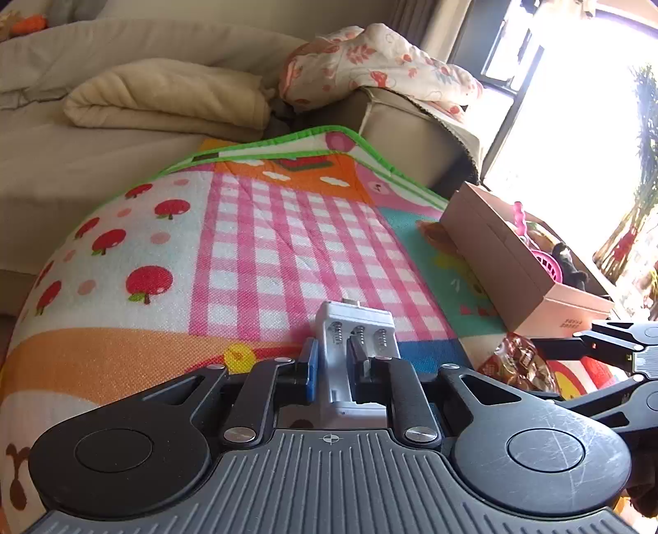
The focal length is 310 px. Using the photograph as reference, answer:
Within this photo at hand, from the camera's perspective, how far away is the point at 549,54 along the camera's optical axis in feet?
5.429

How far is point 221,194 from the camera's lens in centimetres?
26.0

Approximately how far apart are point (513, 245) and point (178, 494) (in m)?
0.316

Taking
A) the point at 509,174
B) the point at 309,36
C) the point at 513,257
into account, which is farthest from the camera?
the point at 509,174

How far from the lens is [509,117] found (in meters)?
2.216

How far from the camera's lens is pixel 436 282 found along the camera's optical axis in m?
0.279

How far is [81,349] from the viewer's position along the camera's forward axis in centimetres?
11.8

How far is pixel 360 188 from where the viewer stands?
394 millimetres

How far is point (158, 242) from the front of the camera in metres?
0.193

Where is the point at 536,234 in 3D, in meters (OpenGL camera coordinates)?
(0.284, 0.050, -0.353)

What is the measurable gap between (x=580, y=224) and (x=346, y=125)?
90.10 inches

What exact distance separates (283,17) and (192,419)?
50.09 inches

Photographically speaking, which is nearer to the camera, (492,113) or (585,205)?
(585,205)

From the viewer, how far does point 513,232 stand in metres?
0.269

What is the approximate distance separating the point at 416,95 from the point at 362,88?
11.1cm

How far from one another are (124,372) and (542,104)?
10.010ft

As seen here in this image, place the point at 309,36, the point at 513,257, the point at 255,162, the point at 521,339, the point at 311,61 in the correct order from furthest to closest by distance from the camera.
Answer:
the point at 309,36 > the point at 311,61 > the point at 255,162 > the point at 513,257 > the point at 521,339

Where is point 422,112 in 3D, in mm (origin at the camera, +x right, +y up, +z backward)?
(151, 258, -436)

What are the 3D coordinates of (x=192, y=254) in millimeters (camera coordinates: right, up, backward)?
(-93, 11, -194)

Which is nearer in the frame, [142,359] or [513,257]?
[142,359]

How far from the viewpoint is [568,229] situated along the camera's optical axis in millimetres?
1858

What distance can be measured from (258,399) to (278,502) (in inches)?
1.39

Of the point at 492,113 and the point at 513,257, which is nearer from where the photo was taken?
the point at 513,257
